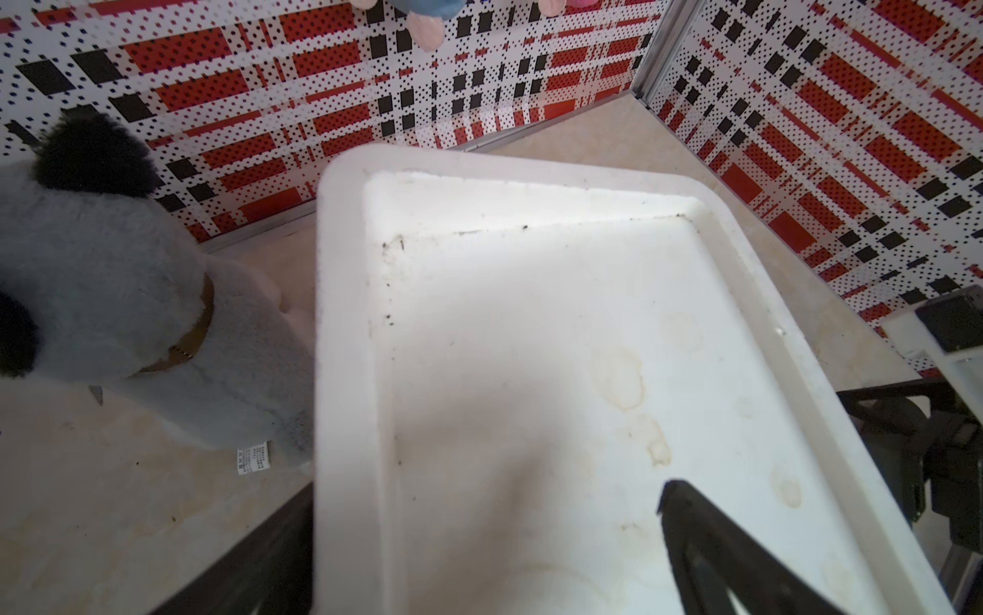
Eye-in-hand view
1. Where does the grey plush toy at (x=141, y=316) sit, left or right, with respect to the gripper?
Left.
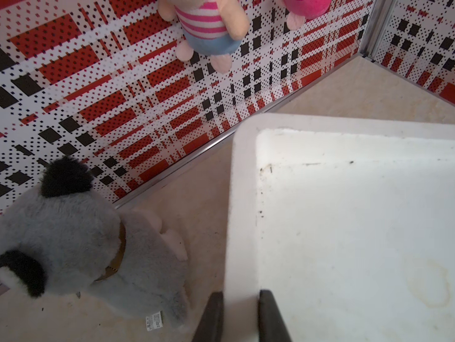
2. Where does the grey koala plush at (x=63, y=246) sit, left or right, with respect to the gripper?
Left.
